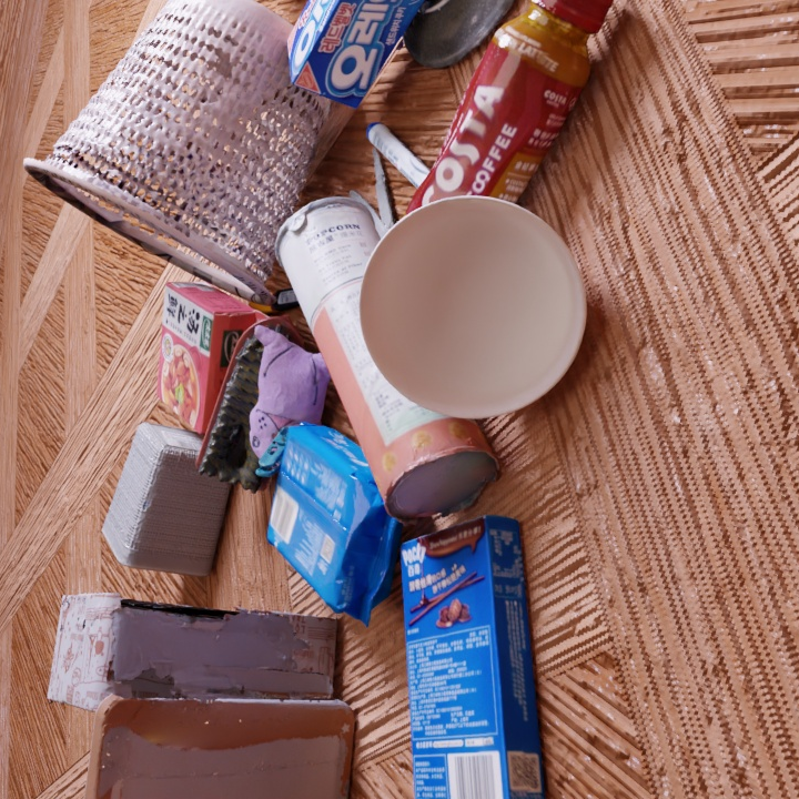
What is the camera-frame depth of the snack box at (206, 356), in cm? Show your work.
Edges: (243, 299), (179, 419)
Actual size across the line of sight ≈ 12.1 cm
Size in pixels = √((243 − 179)² + (419 − 299)²) = 136 px
Focal length ≈ 1020 px
Depth = focal length × actual size ÷ size in pixels = 1020 × 12.1 ÷ 136 = 90.8 cm
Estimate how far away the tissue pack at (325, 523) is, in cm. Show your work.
Edges: (333, 429), (333, 611)
Actual size across the line of sight ≈ 12.3 cm
Size in pixels = 611 − 429 = 182 px
Depth = focal length × actual size ÷ size in pixels = 1020 × 12.3 ÷ 182 = 68.9 cm
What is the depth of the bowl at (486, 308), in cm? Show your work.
Edges: (359, 308), (587, 308)
Actual size across the line of sight ≈ 12.4 cm
Size in pixels = 587 − 359 = 228 px
Depth = focal length × actual size ÷ size in pixels = 1020 × 12.4 ÷ 228 = 55.5 cm
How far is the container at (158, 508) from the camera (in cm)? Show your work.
Edges: (184, 430), (150, 570)
Actual size across the line of sight ≈ 13.3 cm
Size in pixels = √((184 − 150)² + (570 − 430)²) = 144 px
Depth = focal length × actual size ÷ size in pixels = 1020 × 13.3 ÷ 144 = 94.2 cm
